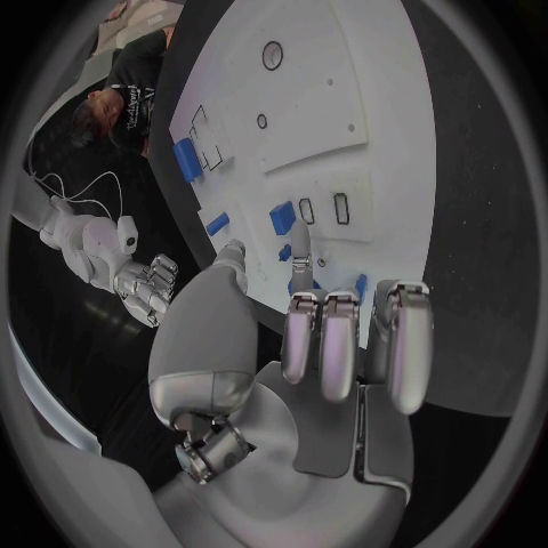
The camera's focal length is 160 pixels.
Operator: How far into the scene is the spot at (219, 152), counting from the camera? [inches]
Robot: 6.4
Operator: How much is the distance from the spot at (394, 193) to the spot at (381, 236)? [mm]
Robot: 35
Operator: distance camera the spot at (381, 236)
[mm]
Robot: 122
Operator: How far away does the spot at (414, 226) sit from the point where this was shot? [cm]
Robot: 9.7
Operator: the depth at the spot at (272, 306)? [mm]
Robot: 349
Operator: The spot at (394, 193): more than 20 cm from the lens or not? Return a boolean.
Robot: False
